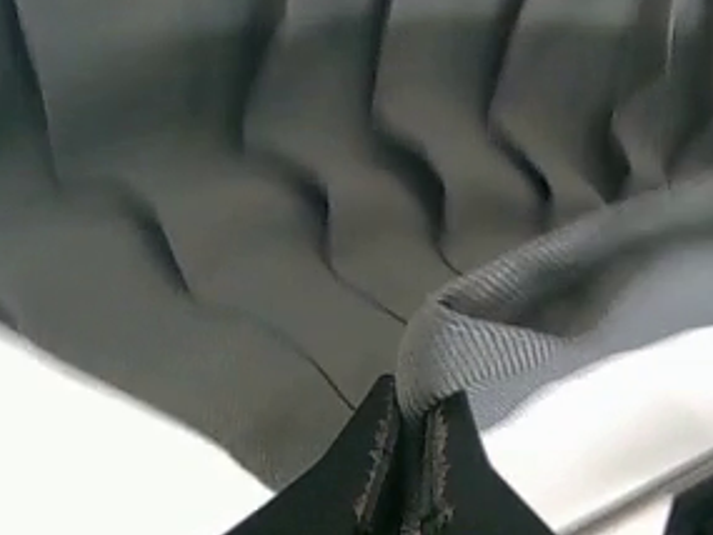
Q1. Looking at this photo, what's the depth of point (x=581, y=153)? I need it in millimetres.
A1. It's about 403 millimetres away.

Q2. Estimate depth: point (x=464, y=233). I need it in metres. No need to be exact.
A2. The depth is 0.36 metres.

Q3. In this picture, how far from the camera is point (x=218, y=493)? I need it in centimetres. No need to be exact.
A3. The depth is 36 centimetres.

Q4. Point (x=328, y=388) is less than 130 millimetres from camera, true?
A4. nope

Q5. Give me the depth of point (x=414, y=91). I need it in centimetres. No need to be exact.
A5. It's 34 centimetres away.

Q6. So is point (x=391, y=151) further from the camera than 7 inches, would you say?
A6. yep

